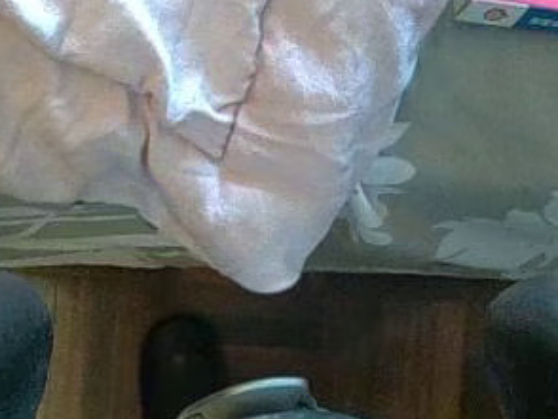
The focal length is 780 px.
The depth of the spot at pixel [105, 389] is 62.5 cm.
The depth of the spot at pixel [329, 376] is 65.6 cm.
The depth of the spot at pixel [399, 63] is 20.3 cm.
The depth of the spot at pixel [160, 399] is 60.3 cm.
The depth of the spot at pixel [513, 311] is 9.8 cm.
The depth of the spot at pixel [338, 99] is 20.4 cm.
